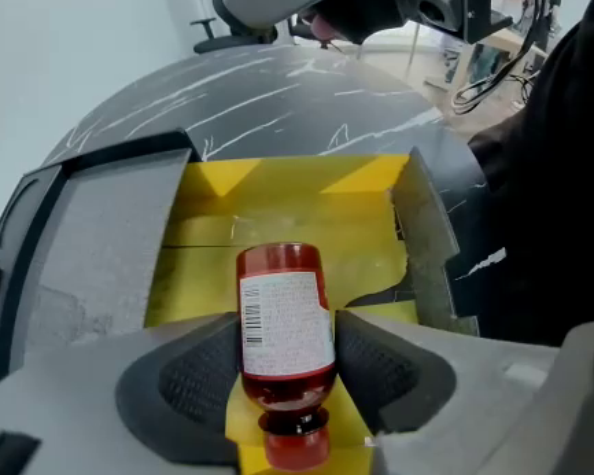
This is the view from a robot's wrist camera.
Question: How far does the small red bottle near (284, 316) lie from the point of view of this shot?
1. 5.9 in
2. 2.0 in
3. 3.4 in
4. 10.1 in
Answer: 3

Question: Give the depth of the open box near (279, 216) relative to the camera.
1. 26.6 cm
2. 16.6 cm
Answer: 2

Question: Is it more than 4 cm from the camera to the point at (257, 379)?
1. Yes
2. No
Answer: 1

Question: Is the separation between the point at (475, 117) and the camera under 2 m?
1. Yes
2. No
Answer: 1

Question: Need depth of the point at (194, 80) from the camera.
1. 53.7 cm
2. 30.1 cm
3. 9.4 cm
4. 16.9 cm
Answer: 2

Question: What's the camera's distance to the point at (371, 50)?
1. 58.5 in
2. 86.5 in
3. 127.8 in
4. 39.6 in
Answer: 1

